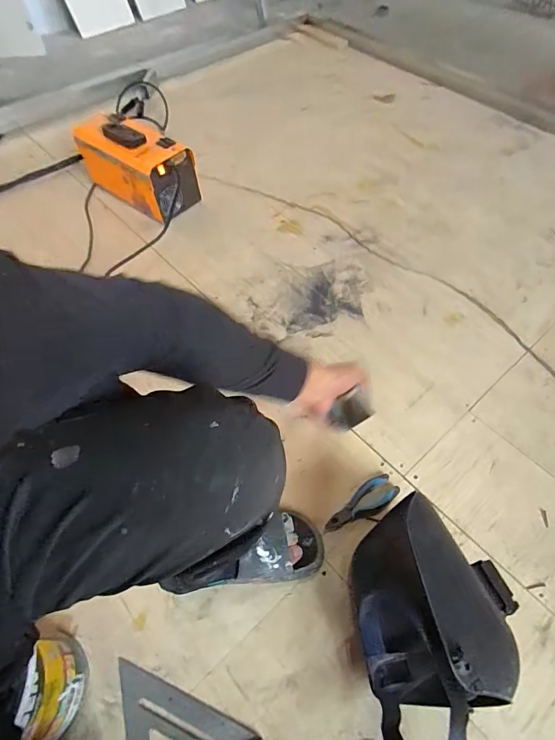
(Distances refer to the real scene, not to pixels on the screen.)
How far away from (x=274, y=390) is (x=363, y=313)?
544 mm

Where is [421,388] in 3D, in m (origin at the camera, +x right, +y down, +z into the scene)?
(0.325, 0.045, 0.862)

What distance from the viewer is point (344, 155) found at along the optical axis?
4.729ft

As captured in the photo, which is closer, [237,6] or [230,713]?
[230,713]

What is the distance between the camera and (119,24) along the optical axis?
229.5 centimetres

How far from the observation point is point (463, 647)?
1.445ft

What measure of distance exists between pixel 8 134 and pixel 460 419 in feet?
5.597

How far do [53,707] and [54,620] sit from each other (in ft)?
0.473

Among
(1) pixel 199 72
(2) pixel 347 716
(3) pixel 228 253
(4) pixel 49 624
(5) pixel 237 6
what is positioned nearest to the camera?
(2) pixel 347 716

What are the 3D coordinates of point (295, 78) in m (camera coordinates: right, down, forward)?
(0.089, -1.147, 1.703)

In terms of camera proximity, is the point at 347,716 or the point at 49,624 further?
the point at 49,624

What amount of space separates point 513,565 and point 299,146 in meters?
1.462

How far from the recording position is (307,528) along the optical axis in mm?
704

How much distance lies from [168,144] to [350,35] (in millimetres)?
1192

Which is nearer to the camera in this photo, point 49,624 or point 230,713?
point 230,713

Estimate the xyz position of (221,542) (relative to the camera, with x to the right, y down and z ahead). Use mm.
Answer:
(-39, 129, 292)

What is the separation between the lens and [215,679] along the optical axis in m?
0.592

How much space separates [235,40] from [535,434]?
192.8 centimetres

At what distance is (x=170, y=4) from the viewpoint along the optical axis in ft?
7.432

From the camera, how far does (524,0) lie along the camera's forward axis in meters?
1.899

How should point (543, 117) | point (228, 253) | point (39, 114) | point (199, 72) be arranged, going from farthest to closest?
point (199, 72), point (39, 114), point (543, 117), point (228, 253)

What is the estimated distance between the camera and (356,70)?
1.642 m

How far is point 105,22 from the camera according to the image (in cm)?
227.9
